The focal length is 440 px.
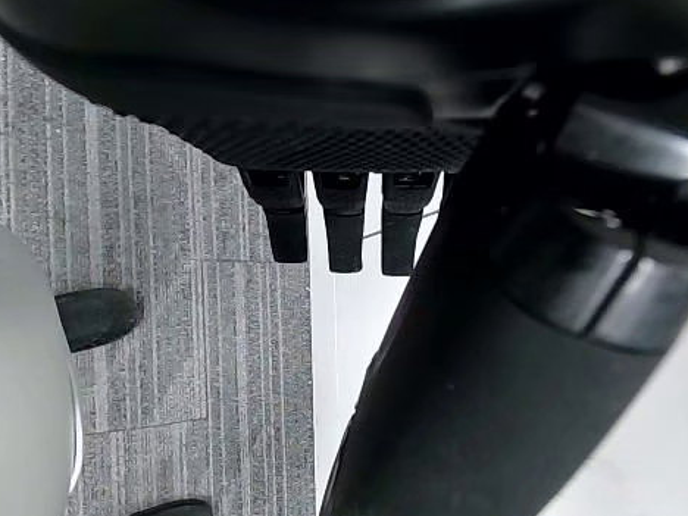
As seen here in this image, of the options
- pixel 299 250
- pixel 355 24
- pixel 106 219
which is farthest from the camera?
pixel 106 219

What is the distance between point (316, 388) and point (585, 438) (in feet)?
2.081

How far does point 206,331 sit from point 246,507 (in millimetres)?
264

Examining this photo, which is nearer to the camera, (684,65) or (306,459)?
(684,65)

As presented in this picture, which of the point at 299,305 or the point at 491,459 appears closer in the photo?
the point at 491,459

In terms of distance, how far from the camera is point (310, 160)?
8.4 cm

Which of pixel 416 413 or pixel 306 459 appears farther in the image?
pixel 306 459

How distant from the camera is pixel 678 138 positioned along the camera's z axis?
47 mm

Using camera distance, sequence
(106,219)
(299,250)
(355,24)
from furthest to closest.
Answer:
(106,219) → (299,250) → (355,24)

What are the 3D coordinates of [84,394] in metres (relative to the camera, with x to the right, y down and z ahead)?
(-0.326, 0.173, 0.561)

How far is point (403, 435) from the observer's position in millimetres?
61

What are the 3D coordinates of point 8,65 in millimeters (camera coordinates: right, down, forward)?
(-401, -228, 572)

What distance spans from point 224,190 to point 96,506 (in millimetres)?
450

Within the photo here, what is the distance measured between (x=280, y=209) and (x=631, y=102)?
108mm

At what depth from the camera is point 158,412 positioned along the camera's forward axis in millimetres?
591

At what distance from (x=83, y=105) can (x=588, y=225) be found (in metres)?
0.681

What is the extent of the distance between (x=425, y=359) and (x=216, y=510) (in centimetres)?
67.2

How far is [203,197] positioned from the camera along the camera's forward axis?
2.120ft

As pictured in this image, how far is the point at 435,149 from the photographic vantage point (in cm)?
7.5

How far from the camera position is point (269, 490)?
63.4 centimetres

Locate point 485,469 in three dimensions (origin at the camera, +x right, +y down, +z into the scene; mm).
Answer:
(20, 30, 59)

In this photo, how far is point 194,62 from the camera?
0.050m

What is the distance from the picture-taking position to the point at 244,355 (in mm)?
644
